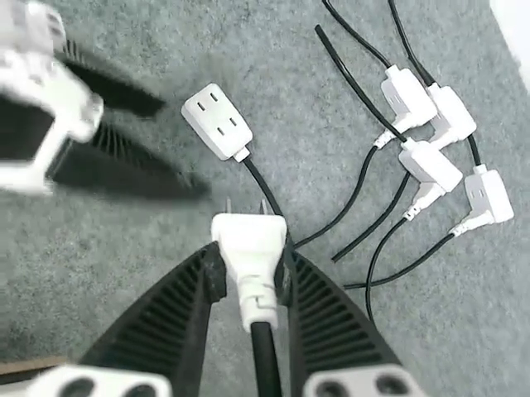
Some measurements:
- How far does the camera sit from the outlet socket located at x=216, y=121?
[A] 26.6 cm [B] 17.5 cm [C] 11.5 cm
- [A] 26.6 cm
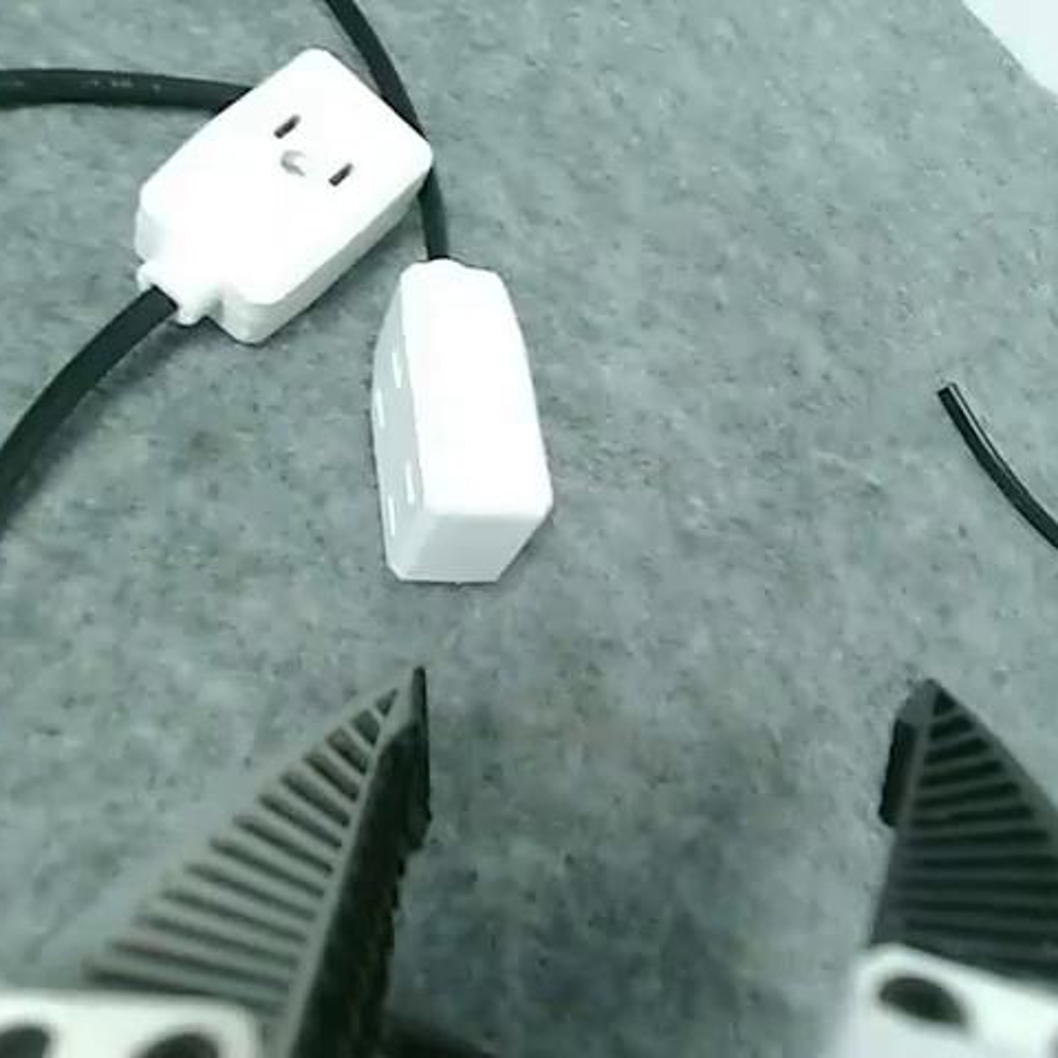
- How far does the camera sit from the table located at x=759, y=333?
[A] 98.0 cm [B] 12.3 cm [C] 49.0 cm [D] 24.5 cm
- [D] 24.5 cm
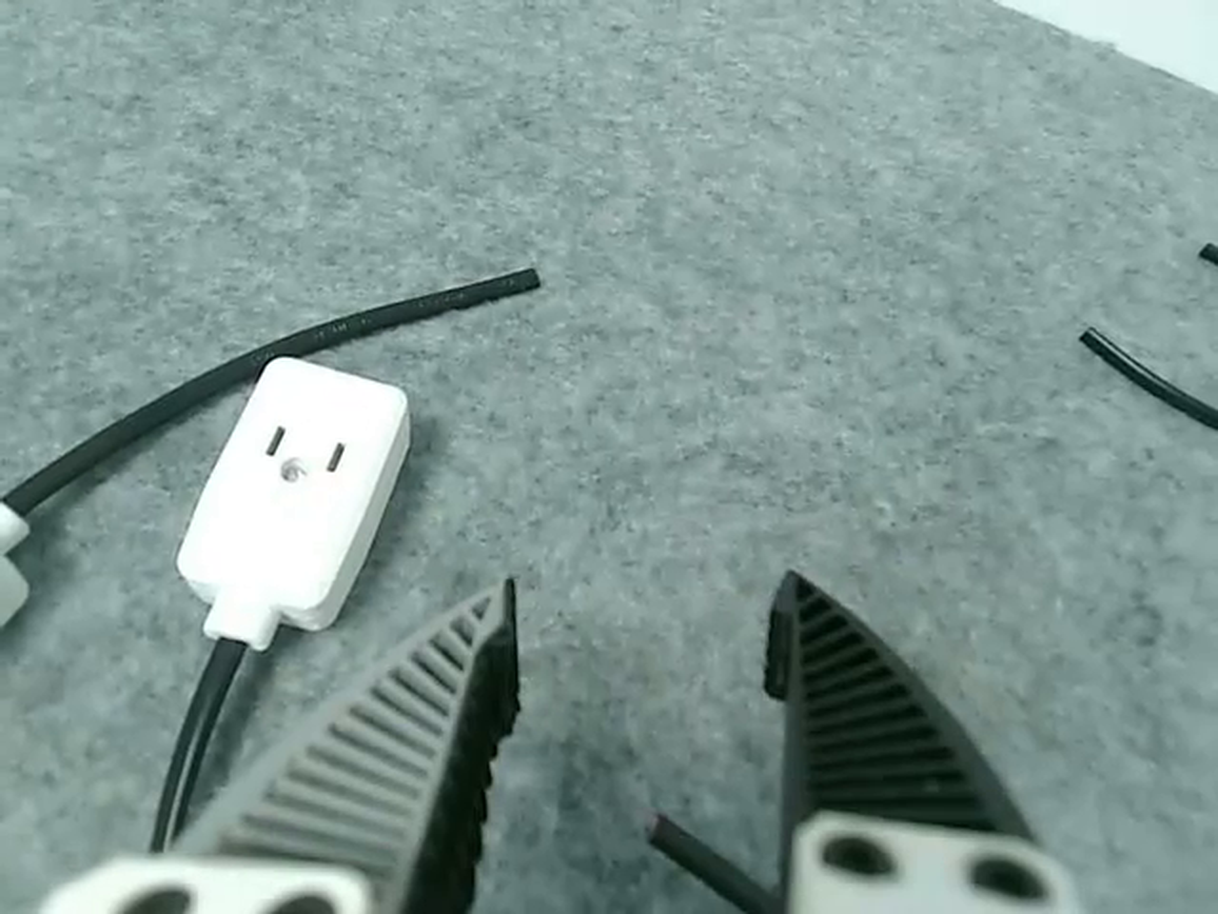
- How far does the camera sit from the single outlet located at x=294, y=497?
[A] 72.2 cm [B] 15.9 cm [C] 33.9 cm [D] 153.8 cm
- [B] 15.9 cm
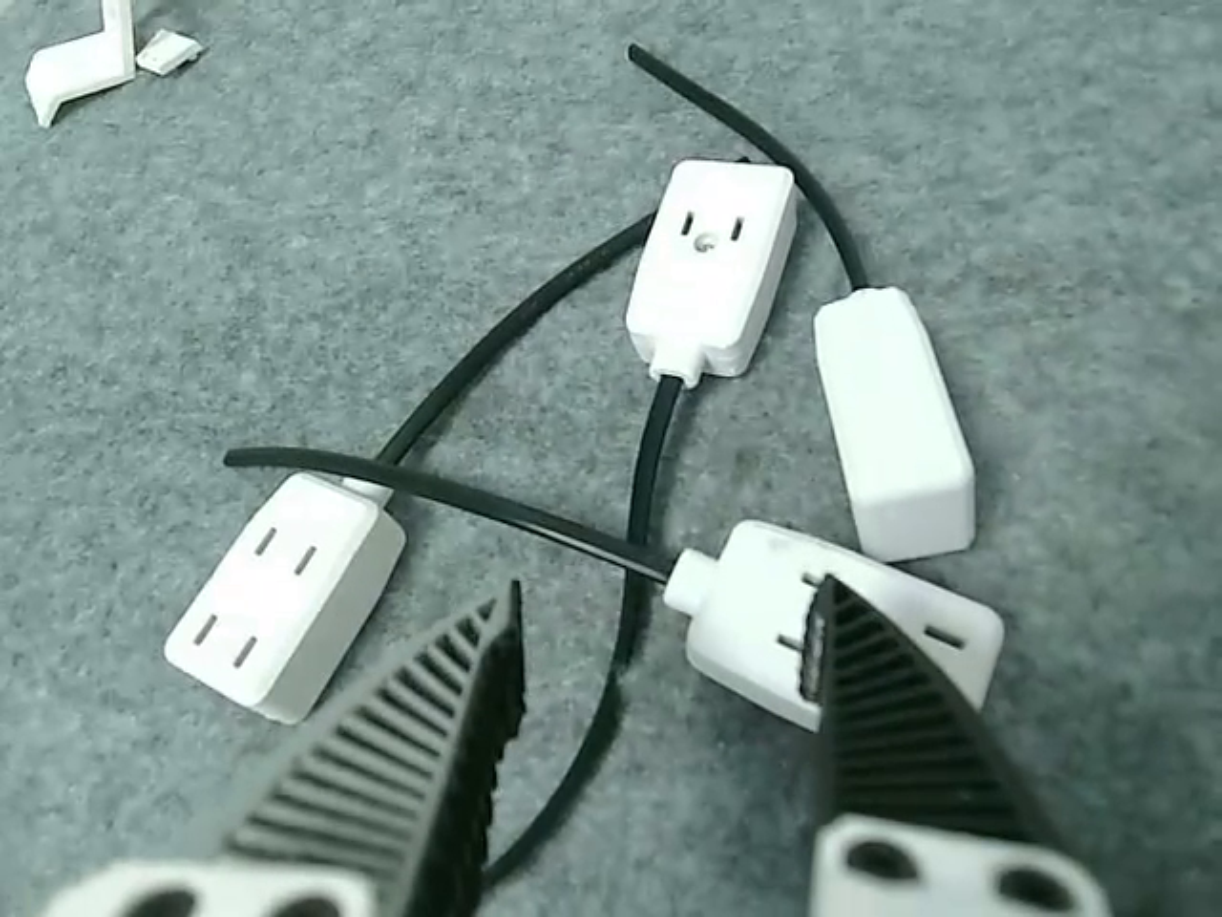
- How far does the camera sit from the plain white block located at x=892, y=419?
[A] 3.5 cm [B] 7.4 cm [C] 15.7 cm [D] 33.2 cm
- [C] 15.7 cm
